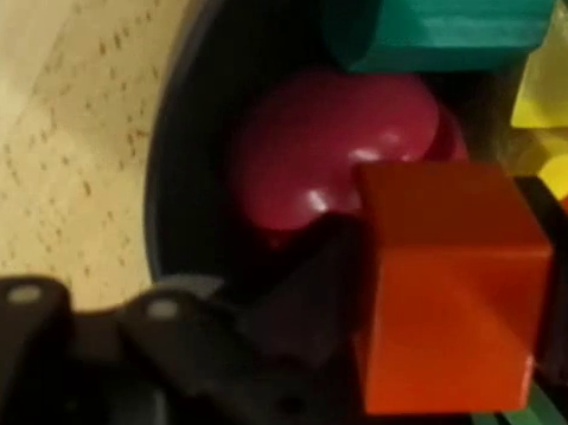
**Question:** Guess how far point (94,194) is from the lens. In centimetres, please. No need to be exact.
**Answer:** approximately 23 centimeters

**Question:** Roughly how much farther back than the boxy red-orange block near (451,330) is point (205,193)? In centimetres, please. No need to be exact.
**Answer:** approximately 7 centimeters

**Question:** What's the as-the-crow-flies distance from the boxy red-orange block near (451,330) to point (205,193)? In centimetres, please. No need to be exact.
**Answer:** approximately 9 centimeters

**Question:** Is point (66,103) nearer to the camera than point (531,329), or the other way round?
**Answer:** point (531,329)

